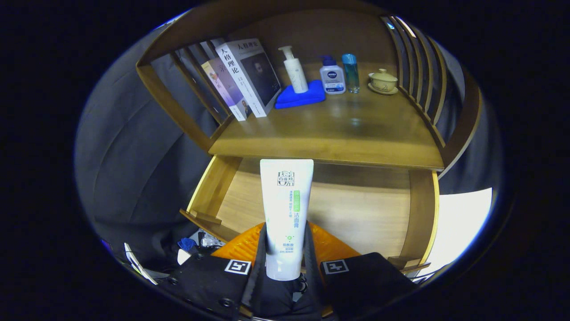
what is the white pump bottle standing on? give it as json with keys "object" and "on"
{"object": "white pump bottle", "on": "folded blue cloth"}
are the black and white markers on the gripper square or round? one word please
square
Depth of the dark blue cap near (328,61) from the viewer in cm?
The z-distance from the camera to the dark blue cap near (328,61) is 25.6 centimeters.
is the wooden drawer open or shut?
the drawer is pulled open.
How far is the folded blue cloth near (300,98) from where the picture was taken in cm?
Seen from the camera, the folded blue cloth near (300,98) lies at a depth of 34.2 centimeters.
